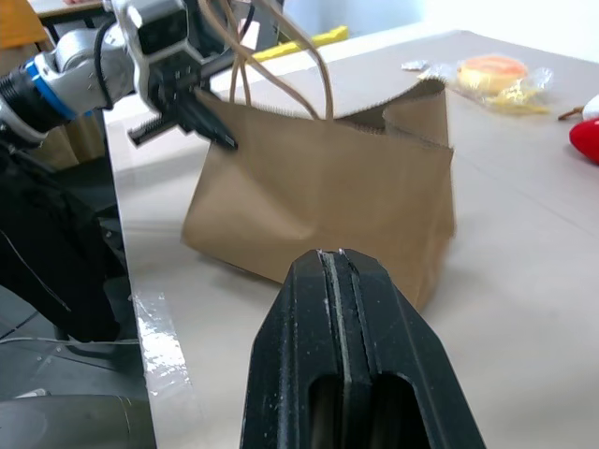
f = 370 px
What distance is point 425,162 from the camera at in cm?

Approx. 21.0 centimetres

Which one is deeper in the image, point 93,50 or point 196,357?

Point 93,50

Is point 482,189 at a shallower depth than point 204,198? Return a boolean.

False

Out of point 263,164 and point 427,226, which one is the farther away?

Point 263,164

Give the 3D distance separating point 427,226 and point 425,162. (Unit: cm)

Approx. 3.9 centimetres

